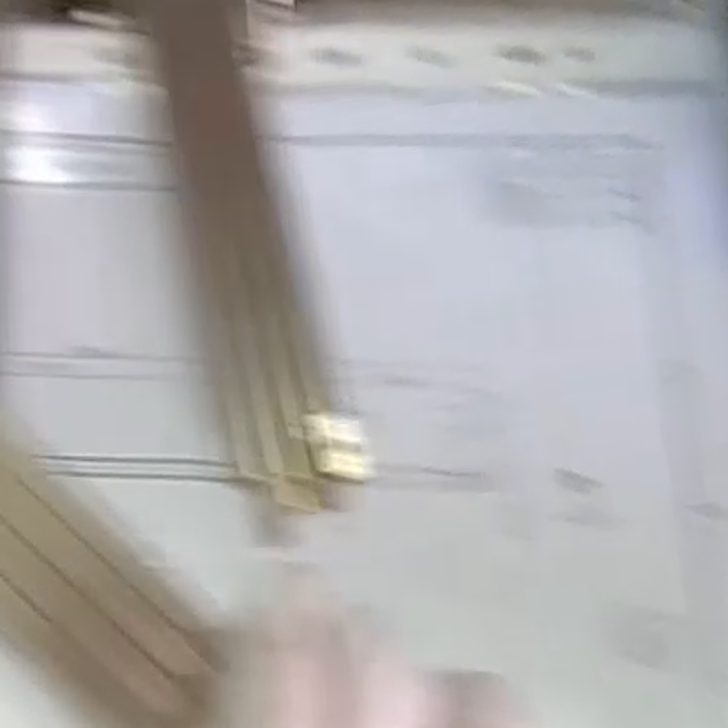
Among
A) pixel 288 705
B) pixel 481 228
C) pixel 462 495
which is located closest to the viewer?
pixel 288 705

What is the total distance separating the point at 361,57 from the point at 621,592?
14.6 centimetres

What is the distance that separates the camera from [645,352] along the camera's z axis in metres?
0.260

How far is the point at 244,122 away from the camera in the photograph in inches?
10.79

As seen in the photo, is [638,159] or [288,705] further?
[638,159]

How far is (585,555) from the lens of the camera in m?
0.242

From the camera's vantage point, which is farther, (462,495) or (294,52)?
(294,52)

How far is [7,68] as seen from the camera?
0.277m

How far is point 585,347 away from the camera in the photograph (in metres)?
0.259

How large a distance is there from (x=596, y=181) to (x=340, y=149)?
6.3 centimetres

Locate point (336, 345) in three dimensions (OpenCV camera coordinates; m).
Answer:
(-0.006, -0.004, 0.256)

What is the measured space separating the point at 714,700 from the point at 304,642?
0.105m

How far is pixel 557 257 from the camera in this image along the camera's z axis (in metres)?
0.268

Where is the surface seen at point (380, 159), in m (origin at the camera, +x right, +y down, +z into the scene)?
(0.004, -0.051, 0.276)

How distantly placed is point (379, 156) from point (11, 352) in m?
0.102

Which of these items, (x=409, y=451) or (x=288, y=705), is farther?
(x=409, y=451)

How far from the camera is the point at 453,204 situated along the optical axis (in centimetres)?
27.3

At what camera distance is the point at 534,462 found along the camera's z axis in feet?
0.815

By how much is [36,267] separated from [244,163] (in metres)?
0.057

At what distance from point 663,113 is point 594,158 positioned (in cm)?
2.3

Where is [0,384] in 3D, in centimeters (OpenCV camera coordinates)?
(-8.2, 0.5, 24.2)

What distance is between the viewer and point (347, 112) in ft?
0.918

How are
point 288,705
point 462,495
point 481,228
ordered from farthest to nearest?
1. point 481,228
2. point 462,495
3. point 288,705
